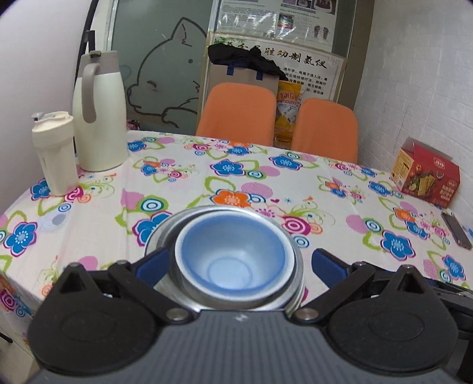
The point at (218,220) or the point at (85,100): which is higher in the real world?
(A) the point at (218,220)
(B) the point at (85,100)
(B)
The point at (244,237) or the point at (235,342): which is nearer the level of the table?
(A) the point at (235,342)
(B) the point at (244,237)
(B)
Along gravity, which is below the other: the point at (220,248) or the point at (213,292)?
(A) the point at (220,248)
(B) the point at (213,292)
(A)
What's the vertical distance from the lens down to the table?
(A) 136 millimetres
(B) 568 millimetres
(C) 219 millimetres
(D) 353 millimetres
(C)
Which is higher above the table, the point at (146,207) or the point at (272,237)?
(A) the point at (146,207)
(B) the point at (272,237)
(B)
